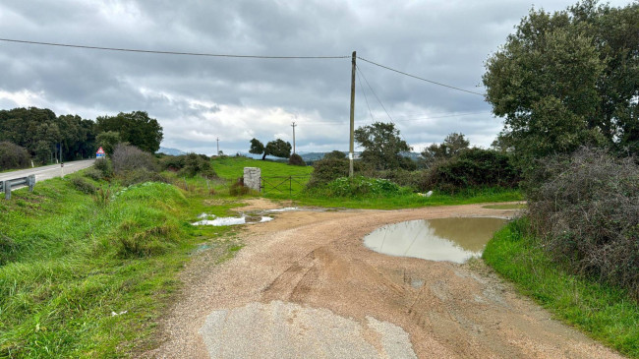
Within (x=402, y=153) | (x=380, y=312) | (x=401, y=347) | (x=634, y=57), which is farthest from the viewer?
(x=402, y=153)

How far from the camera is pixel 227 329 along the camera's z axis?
3.95 m

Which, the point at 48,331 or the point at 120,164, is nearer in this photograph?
the point at 48,331

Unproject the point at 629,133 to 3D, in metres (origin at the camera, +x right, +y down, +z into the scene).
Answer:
(8.83, -1.32, 9.57)

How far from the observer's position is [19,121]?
169 feet

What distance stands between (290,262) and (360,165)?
18.5 m

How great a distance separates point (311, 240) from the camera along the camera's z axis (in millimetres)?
8734

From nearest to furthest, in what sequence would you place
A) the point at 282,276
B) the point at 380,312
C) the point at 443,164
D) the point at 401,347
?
the point at 401,347, the point at 380,312, the point at 282,276, the point at 443,164

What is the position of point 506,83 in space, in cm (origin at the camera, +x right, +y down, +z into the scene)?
(546, -281, 980)

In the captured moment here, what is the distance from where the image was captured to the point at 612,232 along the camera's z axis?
16.4ft

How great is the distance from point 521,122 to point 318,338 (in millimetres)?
9055

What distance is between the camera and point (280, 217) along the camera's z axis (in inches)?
494

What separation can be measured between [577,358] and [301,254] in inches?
197

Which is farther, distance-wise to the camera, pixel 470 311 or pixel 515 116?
pixel 515 116

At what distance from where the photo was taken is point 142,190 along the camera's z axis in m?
13.9

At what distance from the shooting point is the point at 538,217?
7555mm

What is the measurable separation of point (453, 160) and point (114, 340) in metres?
17.7

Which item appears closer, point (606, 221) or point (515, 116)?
point (606, 221)

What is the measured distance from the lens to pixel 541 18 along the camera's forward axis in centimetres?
1009

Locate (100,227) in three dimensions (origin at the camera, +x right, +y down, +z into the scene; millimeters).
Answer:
(-5388, 1187, 8281)

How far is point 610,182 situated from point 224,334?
6.66 metres

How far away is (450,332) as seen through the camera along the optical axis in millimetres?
3965

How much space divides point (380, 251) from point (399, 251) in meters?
0.44
